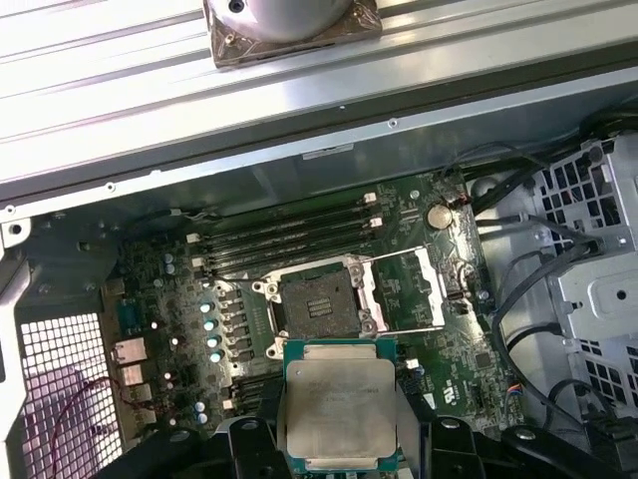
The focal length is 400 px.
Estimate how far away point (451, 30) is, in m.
0.362
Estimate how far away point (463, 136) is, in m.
0.251
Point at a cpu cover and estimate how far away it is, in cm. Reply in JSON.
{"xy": [409, 289], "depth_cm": 32.8}
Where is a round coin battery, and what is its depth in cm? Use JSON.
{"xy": [436, 214], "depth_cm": 32.7}
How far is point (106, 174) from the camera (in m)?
0.187
